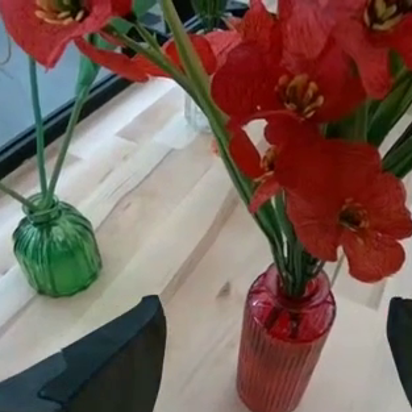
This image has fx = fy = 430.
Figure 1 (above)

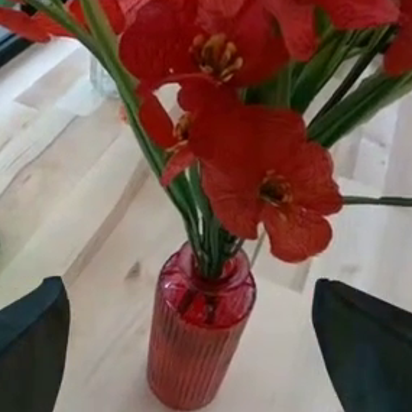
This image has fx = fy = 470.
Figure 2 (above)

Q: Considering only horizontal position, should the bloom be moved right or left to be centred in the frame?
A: Left
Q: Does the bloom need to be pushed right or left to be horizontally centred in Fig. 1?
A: Left
